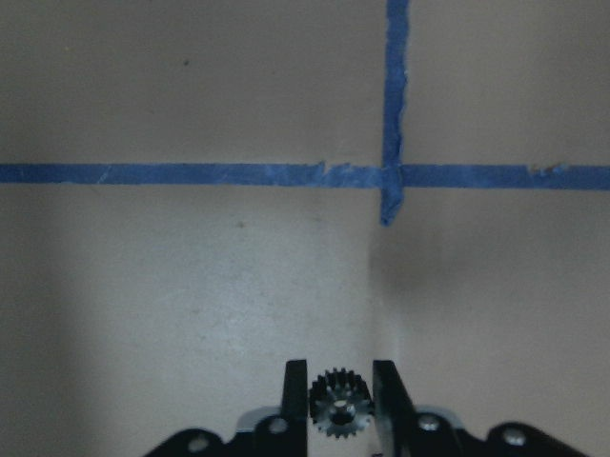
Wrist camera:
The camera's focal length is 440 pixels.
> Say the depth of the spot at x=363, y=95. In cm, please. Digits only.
19.0
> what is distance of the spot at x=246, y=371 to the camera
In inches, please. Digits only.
8.9
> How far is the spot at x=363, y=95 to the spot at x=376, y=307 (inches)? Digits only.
3.8
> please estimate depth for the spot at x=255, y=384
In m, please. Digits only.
0.225
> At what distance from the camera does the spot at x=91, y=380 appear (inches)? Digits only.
9.6
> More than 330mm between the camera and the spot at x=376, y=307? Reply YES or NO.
NO
